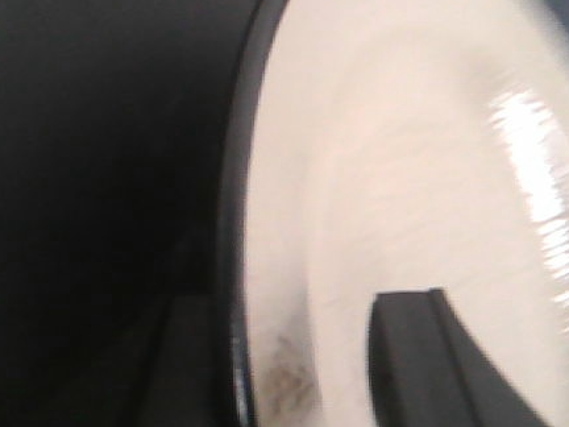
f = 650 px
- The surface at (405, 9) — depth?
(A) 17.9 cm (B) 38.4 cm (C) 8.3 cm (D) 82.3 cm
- (A)
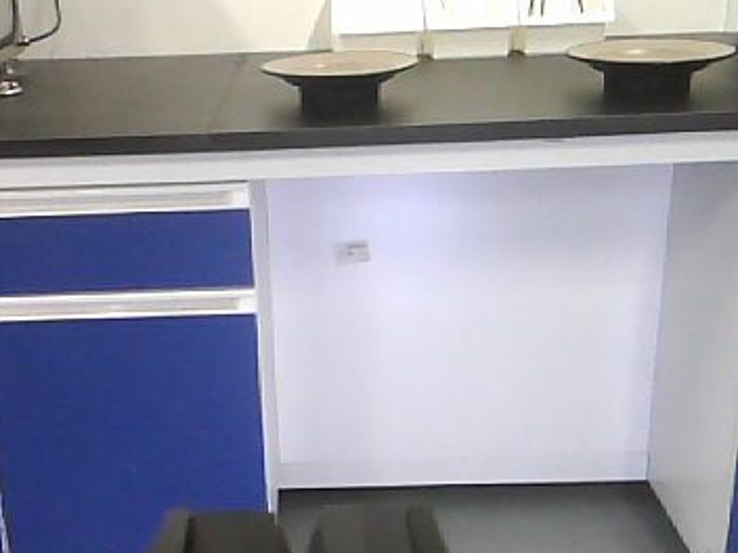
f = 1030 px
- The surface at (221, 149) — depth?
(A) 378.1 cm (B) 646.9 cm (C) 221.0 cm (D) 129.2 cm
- (D)
